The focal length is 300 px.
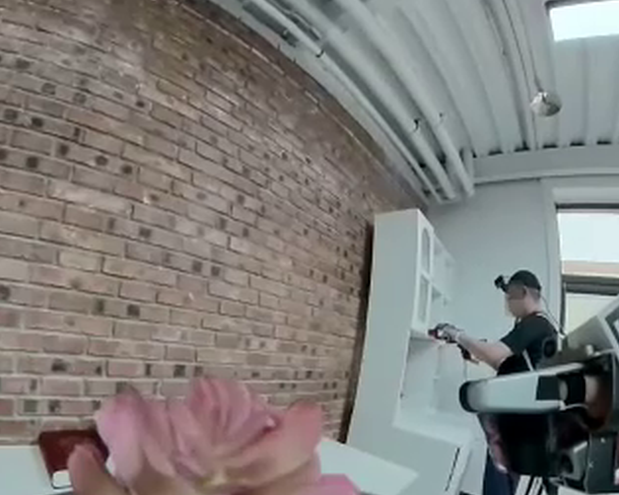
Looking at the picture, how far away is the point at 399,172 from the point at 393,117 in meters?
0.613

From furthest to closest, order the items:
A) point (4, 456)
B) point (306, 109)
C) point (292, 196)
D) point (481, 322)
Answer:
point (481, 322), point (306, 109), point (292, 196), point (4, 456)

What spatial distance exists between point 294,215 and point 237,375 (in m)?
0.756

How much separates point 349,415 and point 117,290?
5.170 feet

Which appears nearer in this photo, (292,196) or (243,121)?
(243,121)

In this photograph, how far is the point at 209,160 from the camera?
41.84 inches

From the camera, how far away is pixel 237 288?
3.540ft

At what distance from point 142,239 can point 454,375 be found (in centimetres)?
263.5

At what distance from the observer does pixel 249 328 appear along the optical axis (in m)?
1.100

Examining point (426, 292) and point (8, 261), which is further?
point (426, 292)

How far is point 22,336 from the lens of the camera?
476 millimetres

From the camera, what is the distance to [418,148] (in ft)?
7.676

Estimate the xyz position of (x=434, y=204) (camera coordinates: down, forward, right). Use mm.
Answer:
(-473, 3270, 1283)

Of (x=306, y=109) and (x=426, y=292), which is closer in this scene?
(x=306, y=109)

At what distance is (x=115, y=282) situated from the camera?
708 millimetres

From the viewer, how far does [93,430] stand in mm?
543

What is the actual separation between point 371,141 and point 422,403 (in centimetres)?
190.4

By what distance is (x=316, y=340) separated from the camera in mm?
1455

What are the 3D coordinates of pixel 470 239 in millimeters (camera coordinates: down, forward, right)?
(-132, 2961, 1529)

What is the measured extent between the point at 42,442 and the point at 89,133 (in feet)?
2.836

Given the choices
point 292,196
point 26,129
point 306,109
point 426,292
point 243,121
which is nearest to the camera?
point 26,129

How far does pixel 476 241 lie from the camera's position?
292.5 centimetres

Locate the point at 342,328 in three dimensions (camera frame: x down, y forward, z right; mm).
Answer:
(437, 1665, 192)
